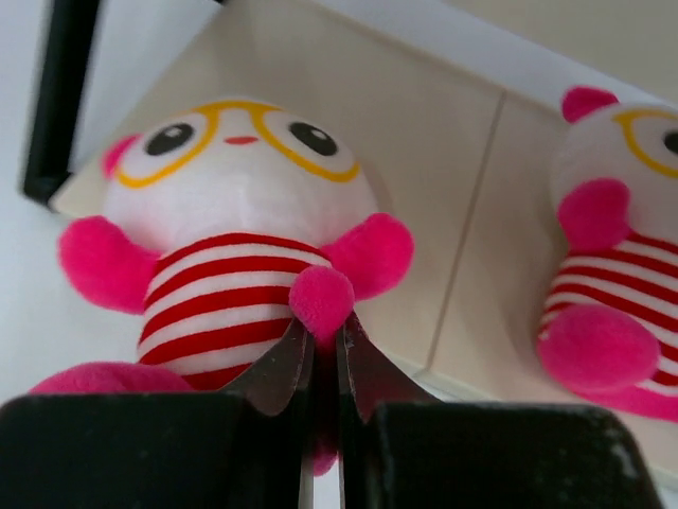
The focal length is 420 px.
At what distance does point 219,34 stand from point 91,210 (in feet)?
0.527

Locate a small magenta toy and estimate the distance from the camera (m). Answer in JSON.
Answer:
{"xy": [238, 212], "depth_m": 0.161}

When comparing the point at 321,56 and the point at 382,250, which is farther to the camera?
the point at 321,56

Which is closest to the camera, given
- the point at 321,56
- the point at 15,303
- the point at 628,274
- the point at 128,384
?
the point at 128,384

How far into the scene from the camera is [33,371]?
217 mm

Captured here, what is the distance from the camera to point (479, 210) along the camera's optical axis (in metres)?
0.278

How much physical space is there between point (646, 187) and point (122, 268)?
0.252m

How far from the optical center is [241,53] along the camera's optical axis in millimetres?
294

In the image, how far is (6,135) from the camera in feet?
0.877

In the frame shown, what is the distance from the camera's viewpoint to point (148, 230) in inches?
6.54

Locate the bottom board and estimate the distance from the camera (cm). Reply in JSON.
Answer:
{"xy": [456, 212], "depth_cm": 27.4}

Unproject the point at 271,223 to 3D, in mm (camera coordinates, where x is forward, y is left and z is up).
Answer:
(162, 26, 14)

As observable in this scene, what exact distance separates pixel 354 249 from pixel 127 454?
5.41 inches

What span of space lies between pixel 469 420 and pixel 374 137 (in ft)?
0.890

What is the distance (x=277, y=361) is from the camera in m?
0.093

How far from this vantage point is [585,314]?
187 millimetres

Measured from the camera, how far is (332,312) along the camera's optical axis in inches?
4.68

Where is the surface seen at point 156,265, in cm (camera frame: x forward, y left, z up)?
(16.0, 7.1, -0.3)

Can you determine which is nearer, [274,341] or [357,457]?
[357,457]
